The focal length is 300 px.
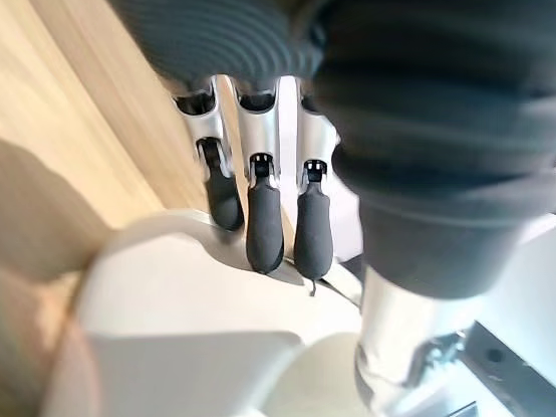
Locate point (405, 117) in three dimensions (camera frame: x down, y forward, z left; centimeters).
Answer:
(-1.4, 4.9, -2.0)

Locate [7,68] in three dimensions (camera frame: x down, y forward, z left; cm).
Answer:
(-4.9, 10.9, 9.5)

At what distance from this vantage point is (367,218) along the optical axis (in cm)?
6.0

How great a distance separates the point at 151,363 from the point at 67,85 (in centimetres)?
12.1

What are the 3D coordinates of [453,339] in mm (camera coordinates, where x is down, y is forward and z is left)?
(29, 66, -39)

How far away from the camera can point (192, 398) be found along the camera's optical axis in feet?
0.32

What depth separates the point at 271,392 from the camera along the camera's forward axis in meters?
0.10

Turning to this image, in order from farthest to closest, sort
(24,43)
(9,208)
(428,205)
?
(24,43), (9,208), (428,205)

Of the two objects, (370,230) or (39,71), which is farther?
(39,71)

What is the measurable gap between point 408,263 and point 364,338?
0.03 metres

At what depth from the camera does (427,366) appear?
7.1 cm

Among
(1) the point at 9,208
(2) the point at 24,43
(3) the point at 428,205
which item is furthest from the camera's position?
(2) the point at 24,43

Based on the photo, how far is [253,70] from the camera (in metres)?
0.07

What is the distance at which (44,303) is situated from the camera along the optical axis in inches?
3.59

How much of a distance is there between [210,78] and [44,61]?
0.09 m

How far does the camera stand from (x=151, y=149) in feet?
0.53

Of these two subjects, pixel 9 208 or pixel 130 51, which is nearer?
pixel 9 208

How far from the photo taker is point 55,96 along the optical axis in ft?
0.42

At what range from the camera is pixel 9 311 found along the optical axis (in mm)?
81

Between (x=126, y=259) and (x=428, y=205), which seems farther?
(x=126, y=259)

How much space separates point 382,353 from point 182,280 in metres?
0.09

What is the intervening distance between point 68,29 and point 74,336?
0.12 meters
